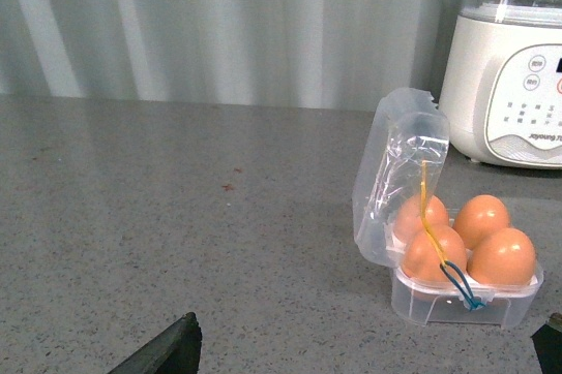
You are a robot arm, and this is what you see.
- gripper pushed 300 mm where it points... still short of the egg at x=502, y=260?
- No.
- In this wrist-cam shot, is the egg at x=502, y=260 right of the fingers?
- Yes.
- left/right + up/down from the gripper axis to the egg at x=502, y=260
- Right by 99 mm / down by 70 mm.
